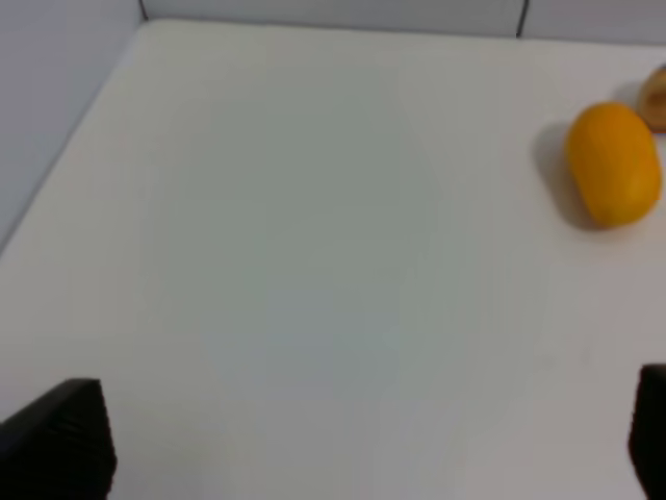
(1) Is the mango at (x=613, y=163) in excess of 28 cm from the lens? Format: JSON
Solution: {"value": true}
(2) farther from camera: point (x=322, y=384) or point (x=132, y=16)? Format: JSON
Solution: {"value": "point (x=132, y=16)"}
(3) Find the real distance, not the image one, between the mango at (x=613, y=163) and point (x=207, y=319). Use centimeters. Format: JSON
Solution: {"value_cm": 29.9}
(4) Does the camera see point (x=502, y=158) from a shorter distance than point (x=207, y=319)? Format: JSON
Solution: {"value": false}
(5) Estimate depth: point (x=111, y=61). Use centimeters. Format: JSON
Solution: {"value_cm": 58.9}
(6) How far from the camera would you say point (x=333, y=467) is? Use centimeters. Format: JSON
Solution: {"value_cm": 35.8}
